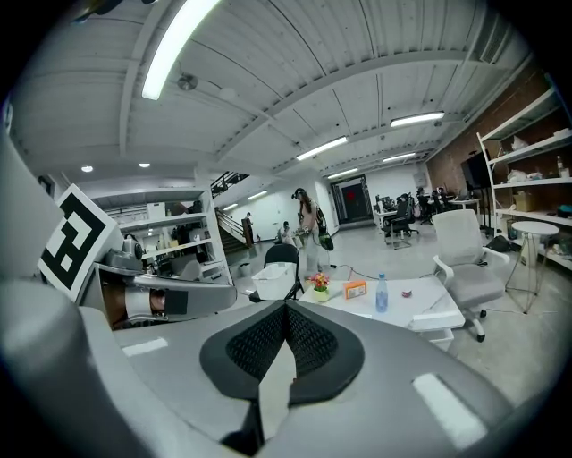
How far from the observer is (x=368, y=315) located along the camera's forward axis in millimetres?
606

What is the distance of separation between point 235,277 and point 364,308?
9.328ft

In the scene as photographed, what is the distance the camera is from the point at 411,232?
10.292 ft

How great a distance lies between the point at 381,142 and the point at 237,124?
4.09m

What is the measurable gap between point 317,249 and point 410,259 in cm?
165.1

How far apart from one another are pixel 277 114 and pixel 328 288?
2.38 m

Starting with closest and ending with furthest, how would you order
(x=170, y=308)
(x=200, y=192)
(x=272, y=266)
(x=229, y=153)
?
(x=170, y=308), (x=272, y=266), (x=200, y=192), (x=229, y=153)

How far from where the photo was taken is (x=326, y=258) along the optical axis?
243.8cm

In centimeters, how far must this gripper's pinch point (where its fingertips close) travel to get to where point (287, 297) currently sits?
107.3

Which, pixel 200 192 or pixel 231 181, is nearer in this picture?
pixel 200 192

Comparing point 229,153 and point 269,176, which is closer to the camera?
point 229,153

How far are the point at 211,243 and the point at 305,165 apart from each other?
12.738 ft

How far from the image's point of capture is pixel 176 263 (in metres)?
1.49

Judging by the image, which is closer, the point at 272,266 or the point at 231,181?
the point at 272,266

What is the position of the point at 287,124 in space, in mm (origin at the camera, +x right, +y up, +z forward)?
(20, 2103, 2204)

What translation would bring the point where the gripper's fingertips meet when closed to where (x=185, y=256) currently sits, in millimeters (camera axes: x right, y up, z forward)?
(-1390, -264, 1503)

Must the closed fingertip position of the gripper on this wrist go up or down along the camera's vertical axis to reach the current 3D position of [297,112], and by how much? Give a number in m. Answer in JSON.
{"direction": "up", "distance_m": 2.182}

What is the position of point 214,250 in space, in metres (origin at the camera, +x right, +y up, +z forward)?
(-1.351, -0.332, 2.379)

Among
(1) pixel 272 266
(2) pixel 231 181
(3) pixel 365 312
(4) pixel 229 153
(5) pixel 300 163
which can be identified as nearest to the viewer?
(3) pixel 365 312

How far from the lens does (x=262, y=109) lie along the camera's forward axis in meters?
1.70

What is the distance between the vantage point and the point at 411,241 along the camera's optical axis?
2.55 metres

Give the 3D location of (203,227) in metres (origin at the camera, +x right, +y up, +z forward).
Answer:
(-1.592, 0.111, 2.359)

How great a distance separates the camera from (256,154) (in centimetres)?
311.0

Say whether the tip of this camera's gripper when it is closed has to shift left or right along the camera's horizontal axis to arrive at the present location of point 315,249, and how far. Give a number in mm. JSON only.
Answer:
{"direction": "right", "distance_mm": 540}

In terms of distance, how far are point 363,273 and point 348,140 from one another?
315.2cm

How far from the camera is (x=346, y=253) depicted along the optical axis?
9.830 feet

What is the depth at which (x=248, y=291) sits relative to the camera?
7.152 feet
